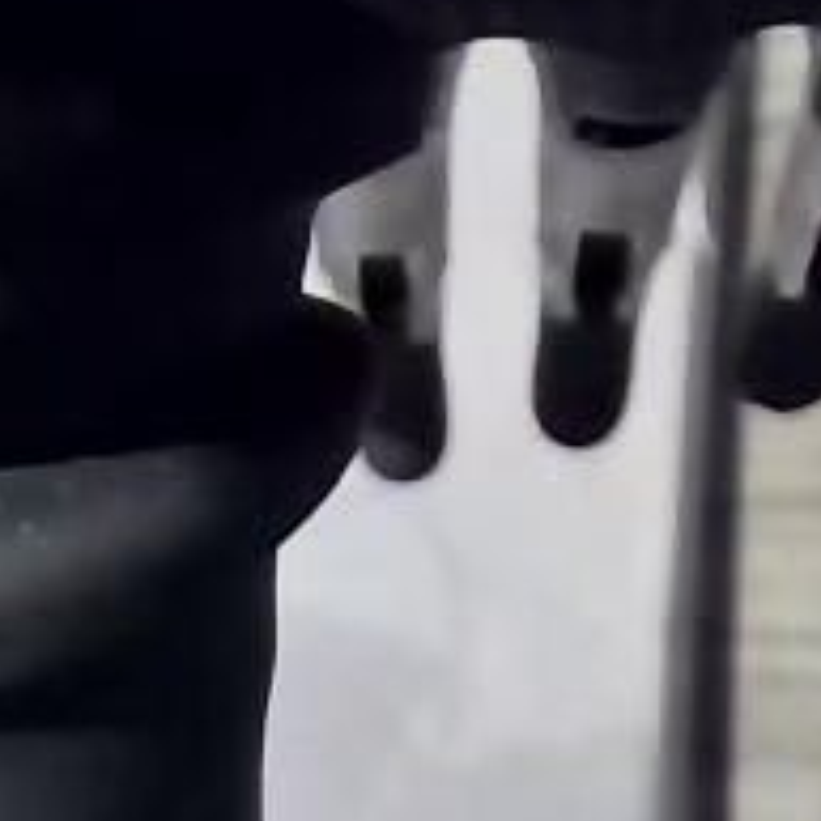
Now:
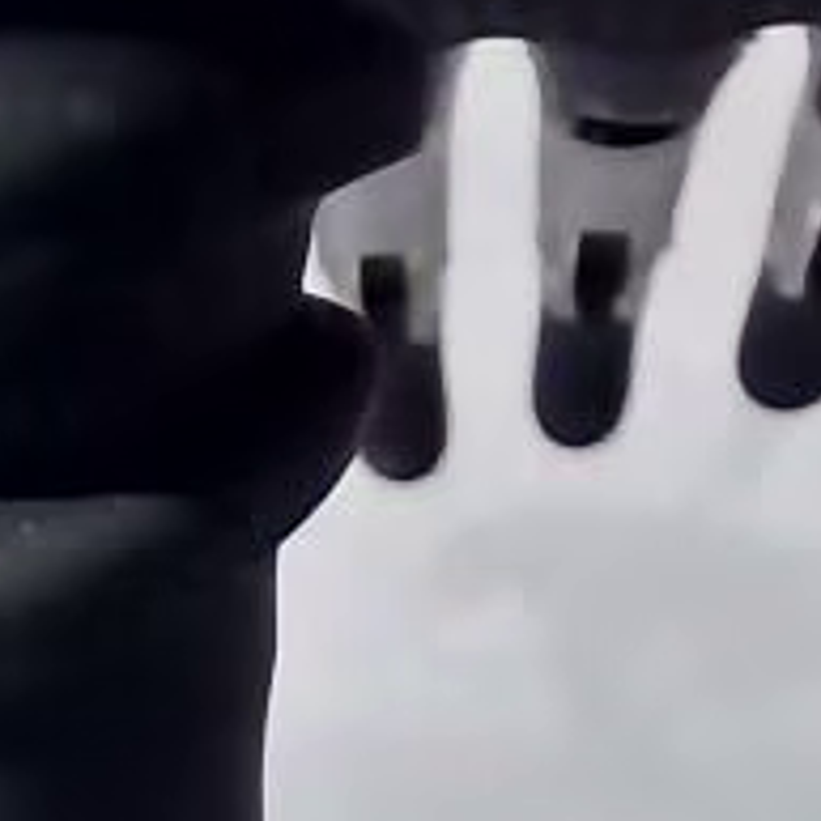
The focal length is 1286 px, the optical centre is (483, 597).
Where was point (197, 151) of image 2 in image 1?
on the gripper
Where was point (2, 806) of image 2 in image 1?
on the gripper
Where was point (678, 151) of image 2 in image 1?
on the gripper
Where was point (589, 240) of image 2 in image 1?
on the gripper
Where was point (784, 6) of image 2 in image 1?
on the gripper
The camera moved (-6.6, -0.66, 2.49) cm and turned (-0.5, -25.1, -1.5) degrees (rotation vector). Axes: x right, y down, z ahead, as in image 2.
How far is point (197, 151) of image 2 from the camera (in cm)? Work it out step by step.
Match in image 1: it moves with the camera, so can't triangulate
Depth by eye ≈ 4.8 cm
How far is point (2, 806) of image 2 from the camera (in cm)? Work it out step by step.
Match in image 1: it moves with the camera, so can't triangulate
Depth by eye ≈ 6.0 cm
